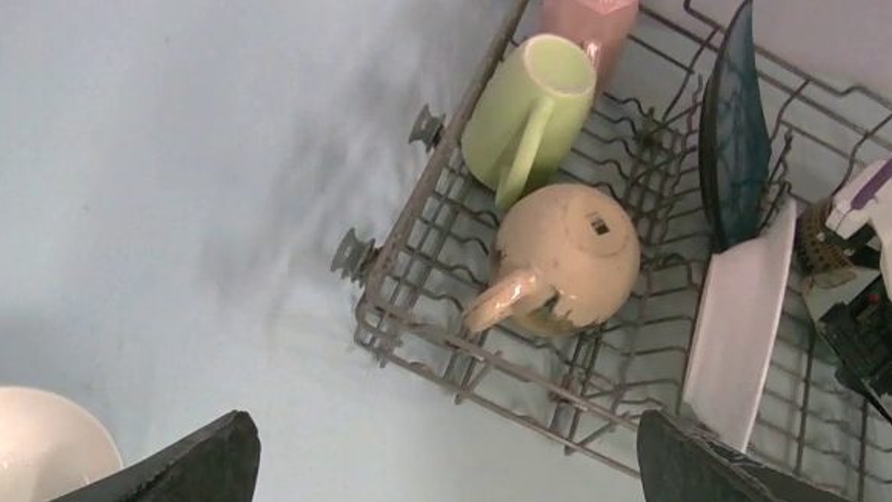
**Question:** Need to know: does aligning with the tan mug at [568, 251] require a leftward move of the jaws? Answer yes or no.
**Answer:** No.

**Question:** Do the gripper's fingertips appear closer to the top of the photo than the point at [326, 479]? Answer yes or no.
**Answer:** Yes.

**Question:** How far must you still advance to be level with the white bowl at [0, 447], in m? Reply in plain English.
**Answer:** The white bowl at [0, 447] lies ahead of the gripper tips, along the gripper axis, by 0.096m.

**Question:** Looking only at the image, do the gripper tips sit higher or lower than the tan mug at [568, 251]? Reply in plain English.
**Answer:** In the image, the gripper tips appear lower than the tan mug at [568, 251].

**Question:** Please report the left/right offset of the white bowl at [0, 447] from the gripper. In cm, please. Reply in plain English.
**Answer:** With respect to the gripper tips, the lateral displacement of the white bowl at [0, 447] is 23.4cm left.

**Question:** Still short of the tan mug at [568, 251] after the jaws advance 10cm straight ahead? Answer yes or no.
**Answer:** Yes.

